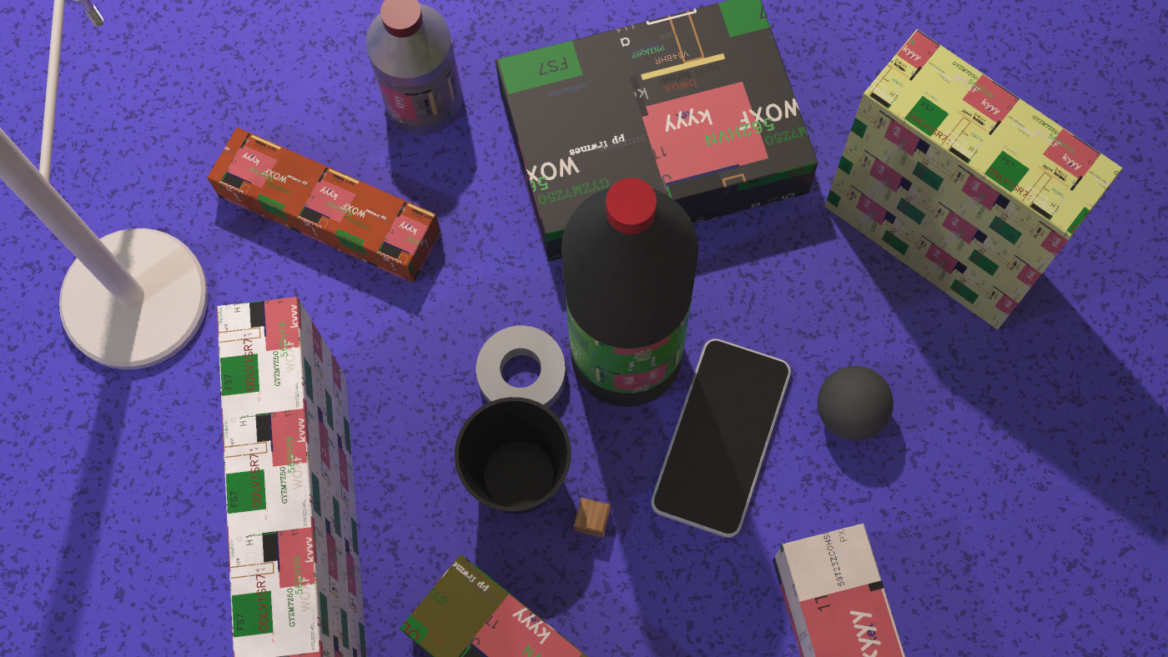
Query: Which is the more distant of the bottle at column 415, row 67 and the spot at pixel column 616, row 277?
Result: The bottle at column 415, row 67.
Query: Find which of the box at column 659, row 116 and the spot at pixel column 299, row 425 lies farther from the camera.
Result: The box at column 659, row 116.
Query: The spot at pixel column 561, row 115 is how far from the camera? Report lengths in cm.
Result: 119.8cm.
Query: Looking at this photo, what's the depth of the spot at pixel column 735, row 23? Report lengths in cm.
Result: 122.0cm.
